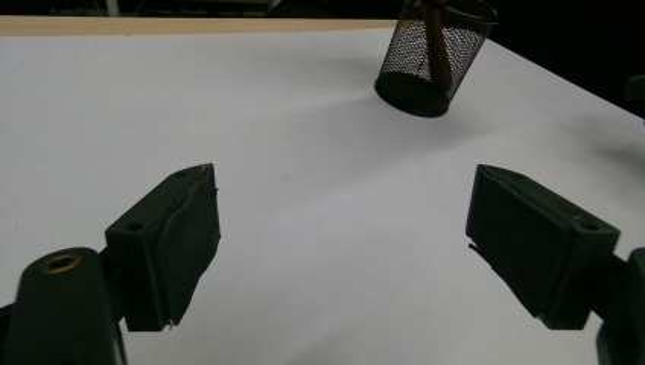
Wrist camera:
the cup at pixel (432, 58) further from lens than point (9, 151)
Yes.

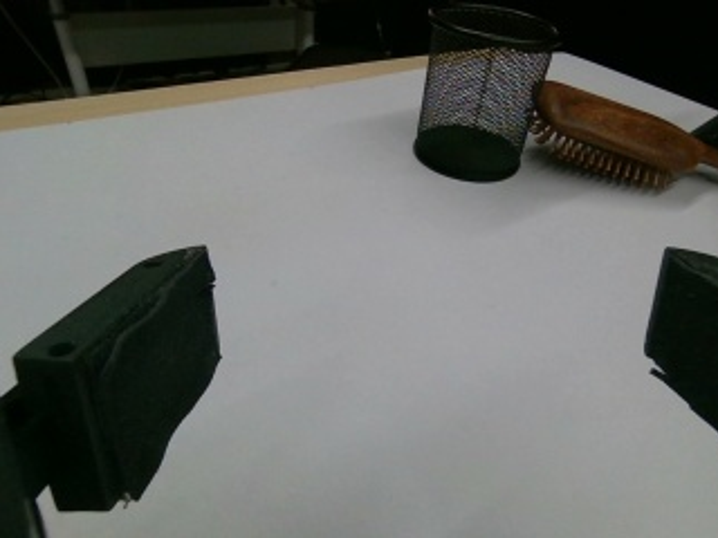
point (241, 238) further from lens than the hairbrush at pixel (622, 128)
No.

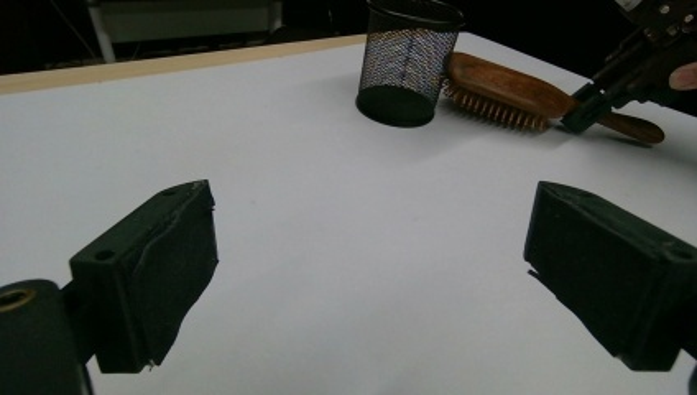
point (661, 290) further from lens than the hairbrush at pixel (513, 91)
No.

